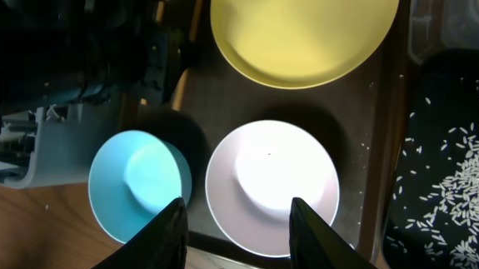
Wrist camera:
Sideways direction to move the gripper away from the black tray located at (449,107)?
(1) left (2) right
(1) left
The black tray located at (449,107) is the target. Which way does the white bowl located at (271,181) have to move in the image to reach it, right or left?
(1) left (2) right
(2) right
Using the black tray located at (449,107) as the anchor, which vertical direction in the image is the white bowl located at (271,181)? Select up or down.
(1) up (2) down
(2) down
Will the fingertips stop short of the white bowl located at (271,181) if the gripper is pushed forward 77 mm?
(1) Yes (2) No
(1) Yes
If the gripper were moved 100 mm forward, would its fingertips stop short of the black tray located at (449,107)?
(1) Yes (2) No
(1) Yes
